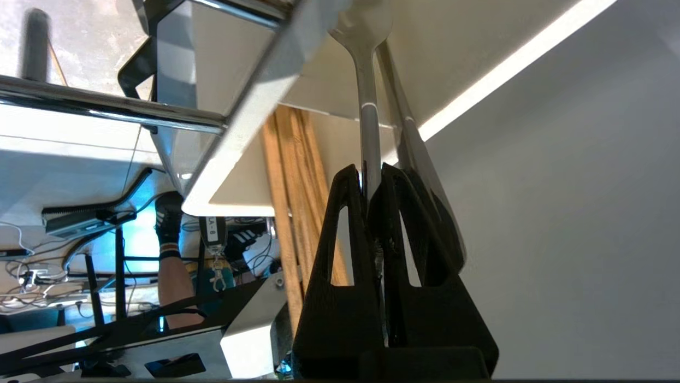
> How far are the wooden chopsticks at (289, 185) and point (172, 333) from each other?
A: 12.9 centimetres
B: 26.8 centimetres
B
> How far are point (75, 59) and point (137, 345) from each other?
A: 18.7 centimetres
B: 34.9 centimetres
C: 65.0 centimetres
C
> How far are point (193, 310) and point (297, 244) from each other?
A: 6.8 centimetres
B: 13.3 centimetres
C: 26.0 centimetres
C
